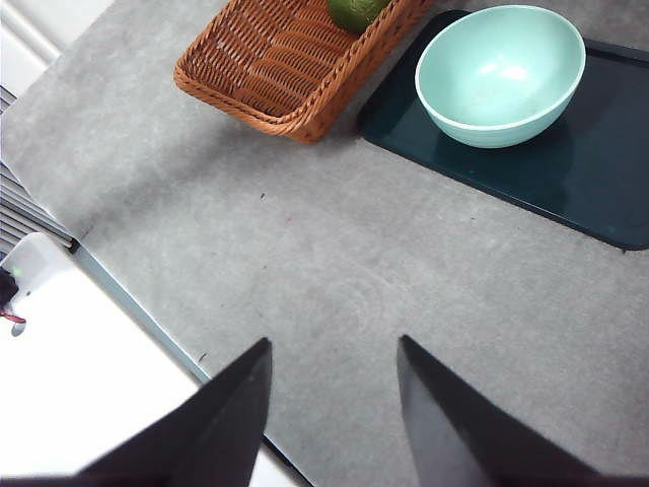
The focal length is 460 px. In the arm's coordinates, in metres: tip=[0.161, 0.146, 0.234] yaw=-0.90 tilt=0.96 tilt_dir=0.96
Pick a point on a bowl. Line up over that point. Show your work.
Bowl: at (499, 74)
Spot straight below the gripper: (453, 447)
Error right in the image ≈ 0.078 m
Error up in the image ≈ 0.288 m
Image right, in the arm's axes = (cos(yaw), sin(yaw)) = (cos(-0.90), sin(-0.90)) = (0.622, -0.783)
Image up, in the arm's axes = (-sin(yaw), cos(yaw)) = (0.783, 0.622)
Move = error right × image right + error up × image up = 0.078 × (0.622, -0.783) + 0.288 × (0.783, 0.622) = (0.274, 0.118) m
Target = tip + move = (0.161, 0.146) + (0.274, 0.118) = (0.435, 0.264) m
Length of the move = √(0.274² + 0.118²) = 0.298 m
Lined up to begin with (within 0.02 m)? 0.298 ≥ 0.02, so no
